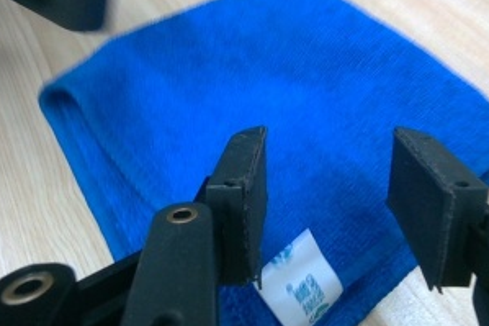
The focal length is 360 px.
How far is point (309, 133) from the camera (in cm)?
14.4
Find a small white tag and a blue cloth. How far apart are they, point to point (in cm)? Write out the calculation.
Small white tag: at (303, 287), depth ≈ 11.2 cm
Blue cloth: at (273, 58), depth ≈ 16.9 cm
Offset across the image ≈ 8.5 cm
Depth offset = 16.9 − 11.2 = 5.7 cm
Total distance = √(offset across the image² + depth offset²) = √(8.5² + 5.7²) = 10.2 cm
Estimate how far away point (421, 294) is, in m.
0.126
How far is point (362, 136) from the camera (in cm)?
13.8
